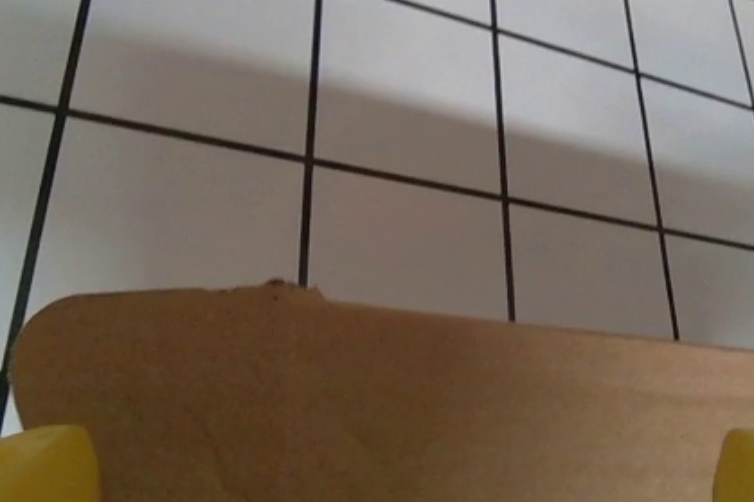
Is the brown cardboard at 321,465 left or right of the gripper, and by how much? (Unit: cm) left: 1.2
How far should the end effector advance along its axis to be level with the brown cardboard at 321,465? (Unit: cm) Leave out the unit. 0.6
